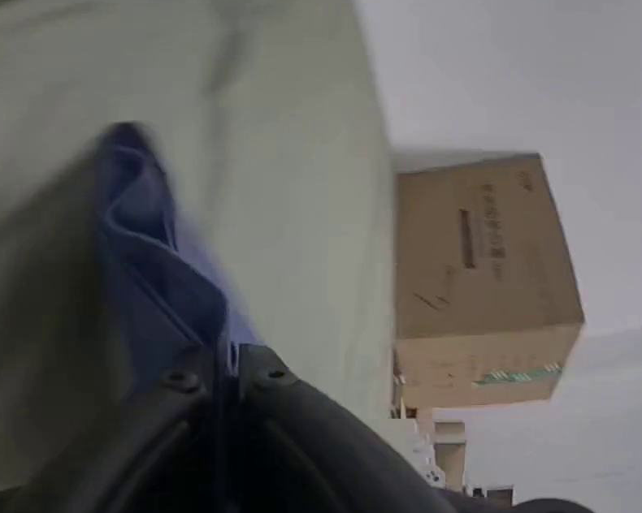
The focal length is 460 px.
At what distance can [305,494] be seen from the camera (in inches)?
3.01

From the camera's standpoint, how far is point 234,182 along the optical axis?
32.9 cm

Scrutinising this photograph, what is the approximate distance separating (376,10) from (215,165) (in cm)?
96.4

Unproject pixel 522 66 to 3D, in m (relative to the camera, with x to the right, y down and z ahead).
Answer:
(0.581, -0.490, 1.144)

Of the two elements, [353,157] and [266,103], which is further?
[353,157]

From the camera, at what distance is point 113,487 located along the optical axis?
63mm

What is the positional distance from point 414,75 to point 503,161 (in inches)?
17.72

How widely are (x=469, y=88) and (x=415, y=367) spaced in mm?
784

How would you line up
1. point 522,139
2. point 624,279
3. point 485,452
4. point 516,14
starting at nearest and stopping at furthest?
point 516,14, point 522,139, point 624,279, point 485,452

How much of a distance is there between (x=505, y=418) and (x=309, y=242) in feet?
10.038

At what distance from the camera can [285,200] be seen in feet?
1.448

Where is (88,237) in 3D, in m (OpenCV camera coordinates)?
(-0.098, -0.006, 0.180)

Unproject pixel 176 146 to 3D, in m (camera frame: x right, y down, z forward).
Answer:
(-0.083, -0.063, 0.252)

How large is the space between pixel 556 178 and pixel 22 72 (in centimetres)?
162.2

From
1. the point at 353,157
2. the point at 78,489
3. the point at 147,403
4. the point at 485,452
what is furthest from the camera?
the point at 485,452

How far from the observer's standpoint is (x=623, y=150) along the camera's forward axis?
1.322 metres

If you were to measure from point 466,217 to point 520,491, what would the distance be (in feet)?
8.026

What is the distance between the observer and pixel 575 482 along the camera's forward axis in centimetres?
273.5

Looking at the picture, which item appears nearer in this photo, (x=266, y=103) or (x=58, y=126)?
(x=58, y=126)

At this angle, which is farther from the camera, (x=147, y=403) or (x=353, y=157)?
(x=353, y=157)

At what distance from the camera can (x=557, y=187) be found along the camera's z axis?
58.70 inches

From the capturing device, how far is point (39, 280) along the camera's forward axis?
0.152 meters

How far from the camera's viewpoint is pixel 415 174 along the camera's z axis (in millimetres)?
1509
